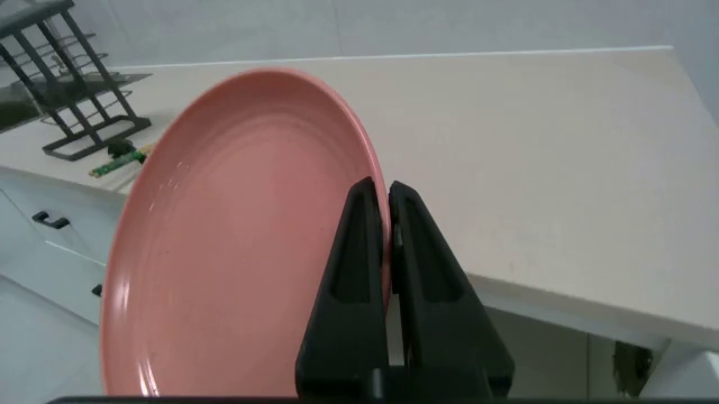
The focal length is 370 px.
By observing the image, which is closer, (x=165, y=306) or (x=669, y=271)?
(x=165, y=306)

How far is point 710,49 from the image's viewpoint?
0.583m

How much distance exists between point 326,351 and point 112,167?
1.795 ft

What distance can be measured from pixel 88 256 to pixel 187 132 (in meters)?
0.813

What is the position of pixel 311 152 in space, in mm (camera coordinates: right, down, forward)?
(-18, -21, 149)

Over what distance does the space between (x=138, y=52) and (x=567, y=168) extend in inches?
53.59

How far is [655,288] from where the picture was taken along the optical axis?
0.237 m

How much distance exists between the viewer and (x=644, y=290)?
237mm

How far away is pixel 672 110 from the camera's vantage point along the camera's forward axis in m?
0.433

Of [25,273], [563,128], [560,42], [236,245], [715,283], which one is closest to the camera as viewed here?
[236,245]

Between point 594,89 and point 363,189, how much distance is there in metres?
0.551

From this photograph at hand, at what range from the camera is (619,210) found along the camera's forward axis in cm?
30.3

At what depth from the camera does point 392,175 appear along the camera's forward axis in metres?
0.401

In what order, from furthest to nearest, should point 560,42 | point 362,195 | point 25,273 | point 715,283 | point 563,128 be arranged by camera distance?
1. point 25,273
2. point 560,42
3. point 563,128
4. point 715,283
5. point 362,195

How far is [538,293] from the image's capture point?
0.248 m

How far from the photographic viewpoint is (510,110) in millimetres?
501

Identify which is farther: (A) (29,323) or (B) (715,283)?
(A) (29,323)

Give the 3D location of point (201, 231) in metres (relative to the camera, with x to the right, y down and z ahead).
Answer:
(-0.074, 0.014, 0.176)

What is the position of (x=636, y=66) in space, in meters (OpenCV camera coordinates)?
(0.434, -0.212, 0.562)

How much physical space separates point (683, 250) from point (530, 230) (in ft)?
0.326

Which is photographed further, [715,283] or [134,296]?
[715,283]

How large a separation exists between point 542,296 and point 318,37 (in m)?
0.822

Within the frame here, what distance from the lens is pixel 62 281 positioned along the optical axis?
109.2cm
